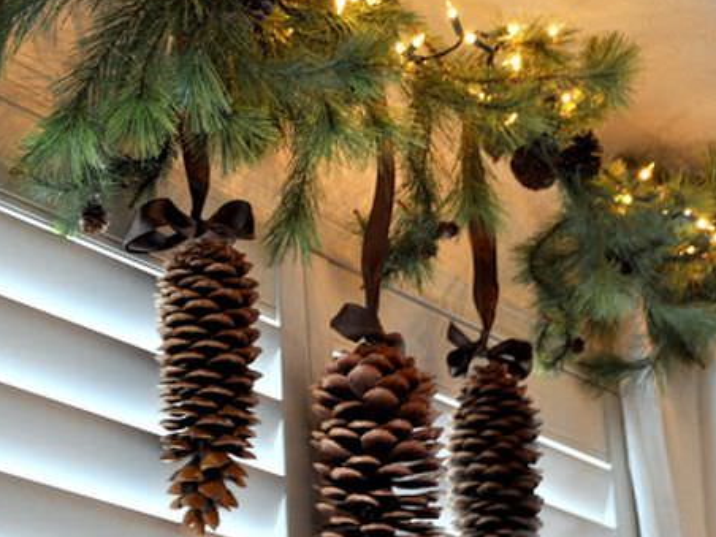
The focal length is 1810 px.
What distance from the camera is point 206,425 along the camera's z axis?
5.63 ft

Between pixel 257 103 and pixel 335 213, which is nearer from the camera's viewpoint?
pixel 257 103

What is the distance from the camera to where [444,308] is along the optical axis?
7.91 ft

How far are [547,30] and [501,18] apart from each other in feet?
1.22

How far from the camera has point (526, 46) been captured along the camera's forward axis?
205cm

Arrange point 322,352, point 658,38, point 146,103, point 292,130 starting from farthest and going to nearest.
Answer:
point 658,38
point 322,352
point 292,130
point 146,103

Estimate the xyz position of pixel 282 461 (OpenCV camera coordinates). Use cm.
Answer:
(-8, 21, 201)

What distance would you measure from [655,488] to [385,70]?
3.74 feet

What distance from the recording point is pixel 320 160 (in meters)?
1.73

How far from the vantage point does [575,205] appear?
7.28 ft

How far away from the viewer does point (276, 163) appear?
2.18m

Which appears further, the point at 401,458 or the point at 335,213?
the point at 335,213

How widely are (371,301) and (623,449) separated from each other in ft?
2.56

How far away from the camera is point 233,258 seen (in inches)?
70.1

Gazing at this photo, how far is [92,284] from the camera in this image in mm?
1891

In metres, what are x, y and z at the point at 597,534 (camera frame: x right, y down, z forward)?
(0.33, 0.37, 2.51)

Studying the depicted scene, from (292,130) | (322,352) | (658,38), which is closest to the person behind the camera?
(292,130)

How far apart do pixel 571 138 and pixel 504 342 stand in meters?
0.26

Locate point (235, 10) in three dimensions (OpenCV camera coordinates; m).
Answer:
(-0.10, -0.22, 1.55)

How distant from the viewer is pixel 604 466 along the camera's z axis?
8.50 feet

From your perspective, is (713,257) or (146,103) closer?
(146,103)

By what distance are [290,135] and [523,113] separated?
0.80ft

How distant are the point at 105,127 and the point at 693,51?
4.02 ft
